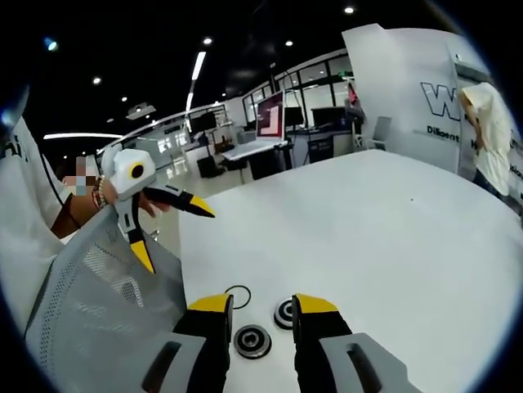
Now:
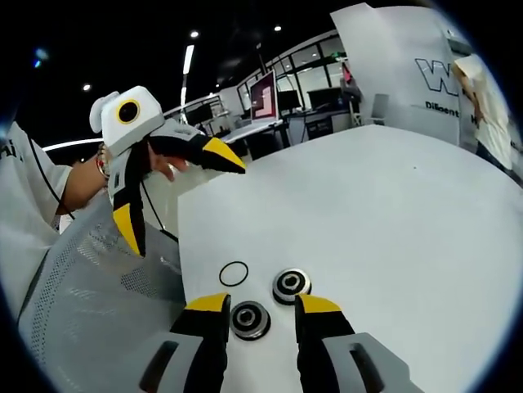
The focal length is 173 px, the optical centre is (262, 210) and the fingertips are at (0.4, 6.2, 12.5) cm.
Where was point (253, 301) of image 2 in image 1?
[256, 325]
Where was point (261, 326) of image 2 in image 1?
[264, 347]
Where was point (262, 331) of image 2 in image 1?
[263, 352]
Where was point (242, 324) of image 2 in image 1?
[246, 345]
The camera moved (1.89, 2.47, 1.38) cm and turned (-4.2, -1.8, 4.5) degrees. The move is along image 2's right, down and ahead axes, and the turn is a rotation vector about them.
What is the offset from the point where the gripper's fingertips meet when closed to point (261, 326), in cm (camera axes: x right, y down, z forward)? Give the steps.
In image 1: (264, 347)
Lens distortion: too large to triangulate
Depth ≈ 14.1 cm
Right of the camera ≈ -0.1 cm
Down from the camera ≈ 11.3 cm
From the fingertips = (right, down, depth) - fingertips = (-0.1, 11.3, 14.1) - (0.4, 6.2, 12.5) = (-0.5, 5.1, 1.6) cm
Between the fingers? no
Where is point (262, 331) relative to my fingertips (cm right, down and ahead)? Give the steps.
In image 1: (263, 352)
Lens distortion: too large to triangulate
Depth ≈ 13.9 cm
Right of the camera ≈ -0.1 cm
Down from the camera ≈ 11.9 cm
From the fingertips = (right, down, depth) - fingertips = (-0.1, 11.9, 13.9) - (0.4, 6.2, 12.5) = (-0.5, 5.7, 1.4) cm
Between the fingers? no
